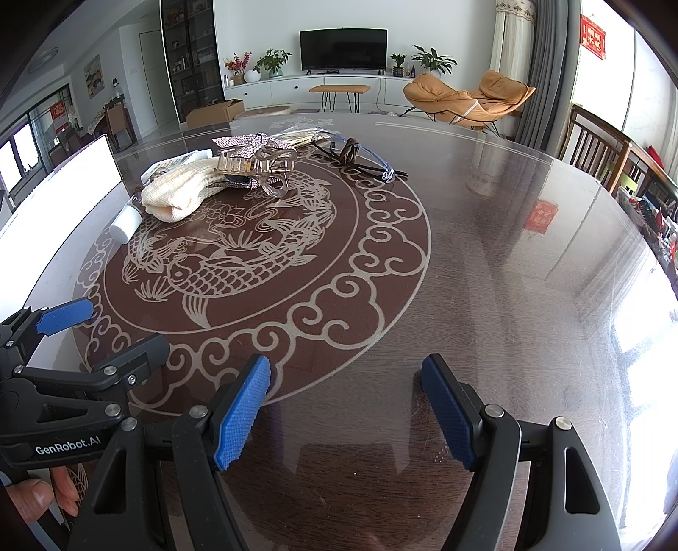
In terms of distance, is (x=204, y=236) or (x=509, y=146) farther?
(x=509, y=146)

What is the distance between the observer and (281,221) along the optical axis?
196 millimetres

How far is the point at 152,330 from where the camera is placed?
13.5cm

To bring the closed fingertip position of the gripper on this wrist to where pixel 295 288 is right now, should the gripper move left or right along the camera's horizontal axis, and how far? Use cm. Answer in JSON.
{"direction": "left", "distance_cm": 3.0}

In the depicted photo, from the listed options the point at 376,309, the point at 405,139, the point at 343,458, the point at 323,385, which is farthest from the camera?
the point at 405,139

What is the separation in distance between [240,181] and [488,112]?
1774mm

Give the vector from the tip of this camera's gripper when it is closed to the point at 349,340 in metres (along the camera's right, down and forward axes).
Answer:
(0.002, -0.011, 0.004)

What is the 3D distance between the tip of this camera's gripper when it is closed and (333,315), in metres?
0.03

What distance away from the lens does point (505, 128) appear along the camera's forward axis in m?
1.84

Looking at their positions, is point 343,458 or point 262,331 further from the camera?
point 262,331

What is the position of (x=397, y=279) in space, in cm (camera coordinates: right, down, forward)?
(3.4, -0.7, 15.8)

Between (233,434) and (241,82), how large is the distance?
336.4cm

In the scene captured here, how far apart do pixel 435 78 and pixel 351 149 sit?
200.9cm

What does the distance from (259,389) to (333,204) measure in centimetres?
16.0

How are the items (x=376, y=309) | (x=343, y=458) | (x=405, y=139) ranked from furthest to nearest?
(x=405, y=139) → (x=376, y=309) → (x=343, y=458)

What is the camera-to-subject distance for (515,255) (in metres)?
0.17

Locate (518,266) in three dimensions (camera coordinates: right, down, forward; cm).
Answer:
(13.3, -1.9, 16.6)

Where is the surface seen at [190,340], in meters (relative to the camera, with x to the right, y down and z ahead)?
(-0.090, 0.029, 0.133)

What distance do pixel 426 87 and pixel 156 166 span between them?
6.423 feet

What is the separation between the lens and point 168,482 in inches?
3.20

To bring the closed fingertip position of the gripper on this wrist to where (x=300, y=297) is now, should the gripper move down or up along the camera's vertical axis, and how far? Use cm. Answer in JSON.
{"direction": "up", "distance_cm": 3.3}

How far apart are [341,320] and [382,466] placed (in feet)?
0.26

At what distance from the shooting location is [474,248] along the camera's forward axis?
0.18m

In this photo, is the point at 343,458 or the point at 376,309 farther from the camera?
the point at 376,309

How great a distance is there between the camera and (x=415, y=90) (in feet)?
4.46

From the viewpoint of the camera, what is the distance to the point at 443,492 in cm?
8.4

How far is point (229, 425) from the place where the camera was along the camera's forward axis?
7.1cm
